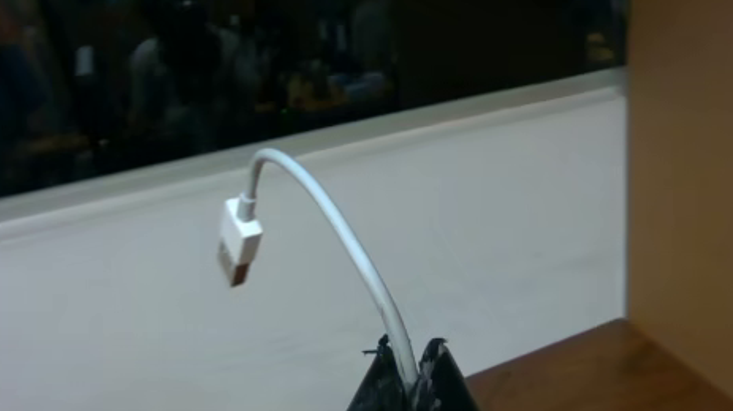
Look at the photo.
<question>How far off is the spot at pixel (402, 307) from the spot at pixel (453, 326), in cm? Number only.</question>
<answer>8.5</answer>
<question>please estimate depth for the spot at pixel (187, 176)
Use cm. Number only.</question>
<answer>53.9</answer>
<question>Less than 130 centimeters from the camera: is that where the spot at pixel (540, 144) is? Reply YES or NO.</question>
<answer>YES.</answer>
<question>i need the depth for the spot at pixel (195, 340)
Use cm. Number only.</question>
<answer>58.2</answer>
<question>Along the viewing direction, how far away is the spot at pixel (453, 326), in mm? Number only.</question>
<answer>682</answer>
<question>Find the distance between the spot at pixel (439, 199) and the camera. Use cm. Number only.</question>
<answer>61.5</answer>
